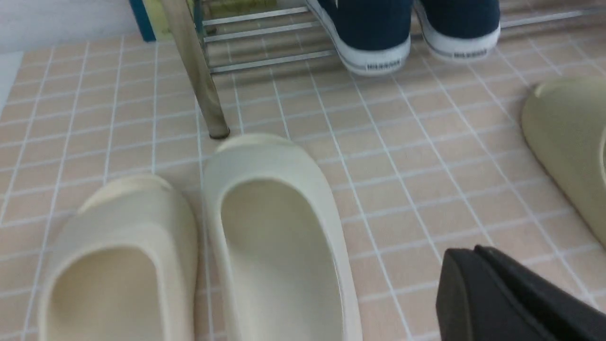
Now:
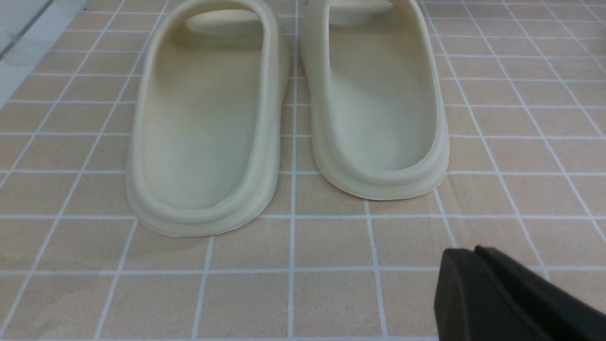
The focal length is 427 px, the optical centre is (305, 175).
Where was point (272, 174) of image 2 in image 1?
out of view
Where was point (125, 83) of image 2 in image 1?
[31, 302]
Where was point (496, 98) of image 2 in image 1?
[404, 238]
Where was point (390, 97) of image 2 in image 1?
[301, 279]
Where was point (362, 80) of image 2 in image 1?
[271, 260]
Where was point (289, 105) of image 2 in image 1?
[204, 295]
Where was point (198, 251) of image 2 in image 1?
out of view
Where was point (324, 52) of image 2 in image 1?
[224, 259]
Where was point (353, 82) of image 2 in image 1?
[262, 265]
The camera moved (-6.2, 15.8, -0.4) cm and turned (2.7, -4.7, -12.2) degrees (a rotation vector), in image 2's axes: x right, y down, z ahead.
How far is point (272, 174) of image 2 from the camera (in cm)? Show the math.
Same point in image 1: out of view, so can't triangulate
Depth ≈ 27.6 cm
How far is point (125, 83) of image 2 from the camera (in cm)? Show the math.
Same point in image 1: (31, 302)
Lens distortion: small
With the camera's turn undone = (31, 302) rotated by (-2.7, 4.7, 12.2) degrees = (54, 262)
Shift in y = 262 − 83 = 179 px
Pixels from centre = 262 − 175 = 87 px
Depth = (focal length × move down − pixels from centre × move ahead) ÷ shift = (427 × 15.8 − 87 × (-0.4)) ÷ 179 = (6746.6 − (-34.8)) ÷ 179 = 6781.4 ÷ 179 = 37.9 cm
